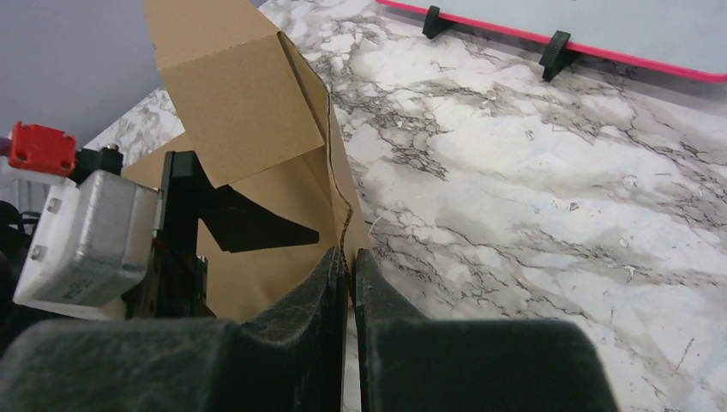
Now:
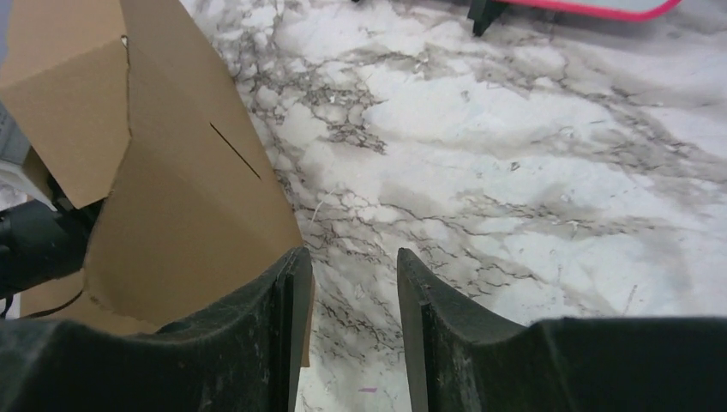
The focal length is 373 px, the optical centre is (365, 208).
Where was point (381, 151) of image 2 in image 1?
[442, 177]
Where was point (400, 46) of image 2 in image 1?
[470, 83]
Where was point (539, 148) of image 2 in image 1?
[600, 192]
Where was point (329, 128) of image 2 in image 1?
[394, 150]
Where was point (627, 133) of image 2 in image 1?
[693, 188]
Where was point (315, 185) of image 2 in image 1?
[375, 201]
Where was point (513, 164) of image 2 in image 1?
[572, 204]
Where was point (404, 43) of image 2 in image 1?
[473, 80]
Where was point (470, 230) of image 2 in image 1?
[523, 261]
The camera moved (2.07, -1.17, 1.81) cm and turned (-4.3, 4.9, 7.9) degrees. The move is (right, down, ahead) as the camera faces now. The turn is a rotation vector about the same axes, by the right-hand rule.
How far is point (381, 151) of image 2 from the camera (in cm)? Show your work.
Match in image 1: (442, 177)
Lens distortion: small
Corrected for the turn = (442, 177) rotated by (4.3, -4.9, -7.9) degrees = (403, 141)
Parallax in x = 403 − 381 = 22 px
Pixels from centre = 403 − 365 = 38 px
Depth = (focal length × move right − pixels from centre × move ahead) / parallax = (373 × 2.07 − 38 × 1.81) / 22 = (772.11 − 68.78) / 22 = 703.33 / 22 = 32.0 cm
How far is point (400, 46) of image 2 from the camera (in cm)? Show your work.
Match in image 1: (470, 83)
Lens distortion: small
Corrected for the turn = (470, 83) rotated by (4.3, -4.9, -7.9) degrees = (419, 42)
Parallax in x = 419 − 400 = 19 px
Pixels from centre = 419 − 365 = 54 px
Depth = (focal length × move right − pixels from centre × move ahead) / parallax = (373 × 2.07 − 54 × 1.81) / 19 = (772.11 − 97.74) / 19 = 674.37 / 19 = 35.5 cm
